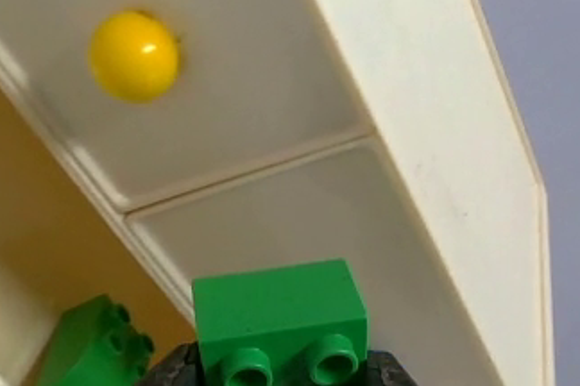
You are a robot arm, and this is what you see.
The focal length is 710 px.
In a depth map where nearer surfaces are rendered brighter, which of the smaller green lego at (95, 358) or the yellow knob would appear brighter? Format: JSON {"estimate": "the yellow knob"}
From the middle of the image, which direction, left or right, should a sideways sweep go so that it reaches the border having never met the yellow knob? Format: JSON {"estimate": "right"}
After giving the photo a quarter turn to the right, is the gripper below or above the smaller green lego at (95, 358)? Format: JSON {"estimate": "below"}
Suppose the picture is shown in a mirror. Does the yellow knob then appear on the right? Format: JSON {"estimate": "yes"}
